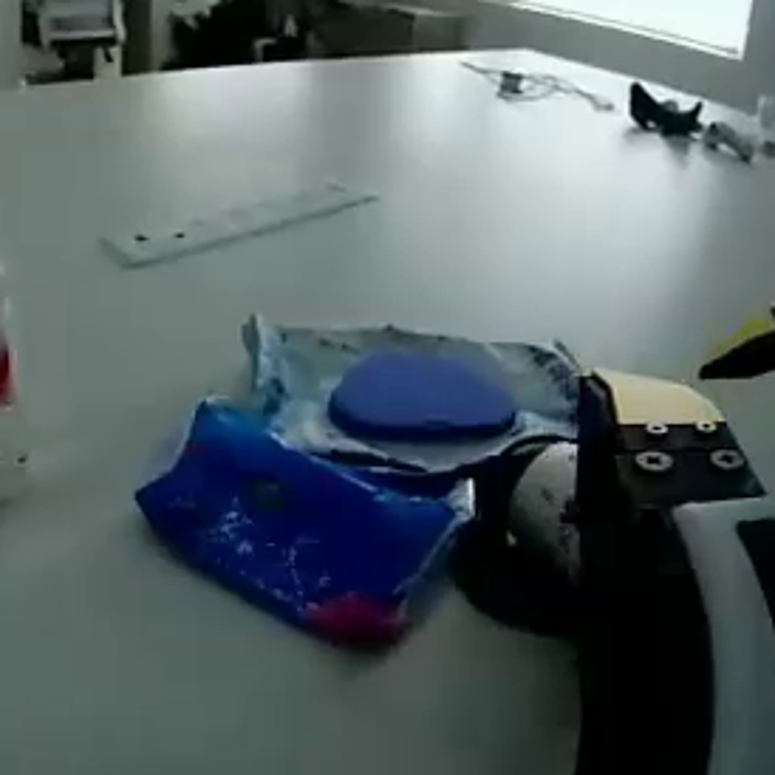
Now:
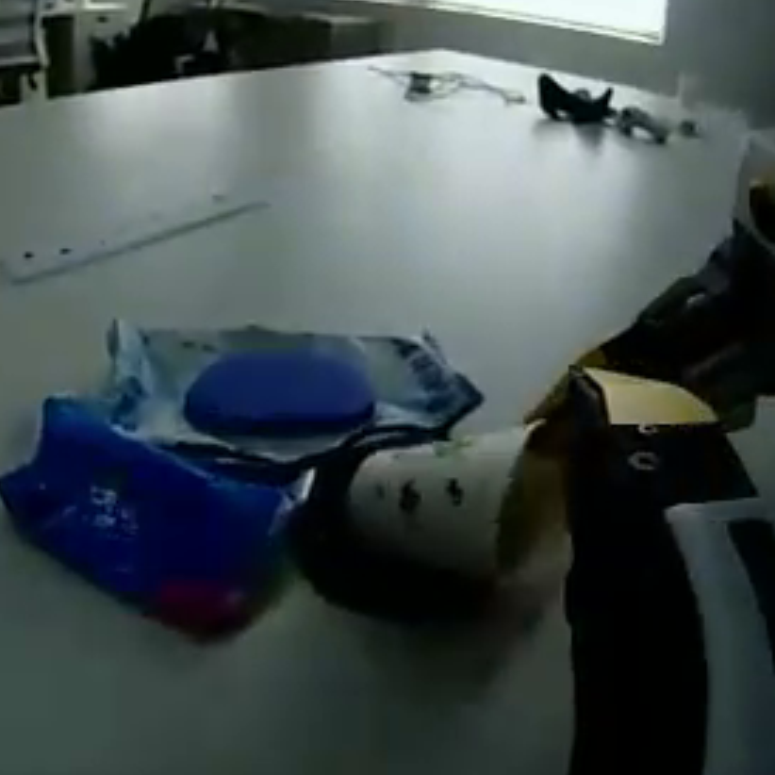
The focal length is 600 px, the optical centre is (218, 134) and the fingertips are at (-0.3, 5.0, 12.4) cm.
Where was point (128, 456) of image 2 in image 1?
[286, 466]
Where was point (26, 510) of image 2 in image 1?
[170, 521]
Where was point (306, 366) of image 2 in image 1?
[447, 371]
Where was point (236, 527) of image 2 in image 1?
[402, 541]
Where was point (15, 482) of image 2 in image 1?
[157, 492]
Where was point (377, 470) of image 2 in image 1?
[541, 484]
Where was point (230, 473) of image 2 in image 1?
[390, 484]
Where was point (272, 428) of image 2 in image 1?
[420, 435]
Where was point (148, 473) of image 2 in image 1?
[307, 484]
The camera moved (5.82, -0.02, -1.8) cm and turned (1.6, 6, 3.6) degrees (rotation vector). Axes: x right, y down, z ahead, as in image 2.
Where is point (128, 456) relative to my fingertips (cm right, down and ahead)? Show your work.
Same point in image 1: (286, 466)
Lens distortion: too large to triangulate
Depth ≈ 25.2 cm
Right of the camera ≈ -4.3 cm
Down from the camera ≈ 15.2 cm
From the fingertips = (right, down, depth) - fingertips = (-4.3, 15.2, 25.2) - (-0.3, 5.0, 12.4) = (-4.0, 10.2, 12.8) cm
Would closing now pinch that exact spot? no
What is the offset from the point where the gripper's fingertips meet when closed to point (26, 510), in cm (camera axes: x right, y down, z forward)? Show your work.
Same point in image 1: (170, 521)
Lens distortion: too large to triangulate
Depth ≈ 23.4 cm
Right of the camera ≈ -9.1 cm
Down from the camera ≈ 17.9 cm
From the fingertips = (right, down, depth) - fingertips = (-9.1, 17.9, 23.4) - (-0.3, 5.0, 12.4) = (-8.8, 12.9, 11.0) cm
Would closing now pinch that exact spot? no
